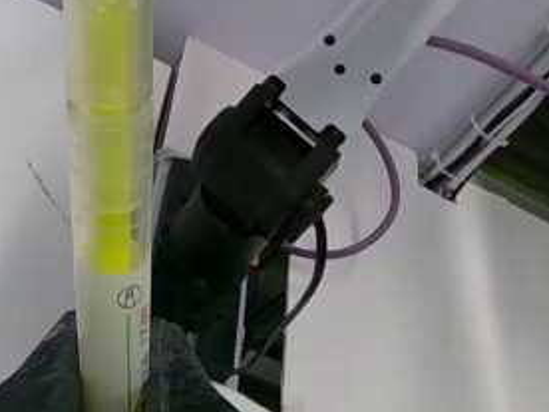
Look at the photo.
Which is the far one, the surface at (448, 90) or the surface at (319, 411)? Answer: The surface at (448, 90), by depth.
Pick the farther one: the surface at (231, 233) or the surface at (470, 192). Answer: The more distant is the surface at (470, 192).
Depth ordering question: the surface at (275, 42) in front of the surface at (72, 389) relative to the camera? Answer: Nope.
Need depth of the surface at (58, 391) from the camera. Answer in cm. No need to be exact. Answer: Depth: 10 cm.
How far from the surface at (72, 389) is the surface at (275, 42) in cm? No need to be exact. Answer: approx 70 cm
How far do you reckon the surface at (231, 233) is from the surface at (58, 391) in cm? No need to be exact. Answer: 42 cm
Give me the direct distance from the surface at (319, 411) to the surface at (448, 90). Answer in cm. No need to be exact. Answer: About 39 cm apart.
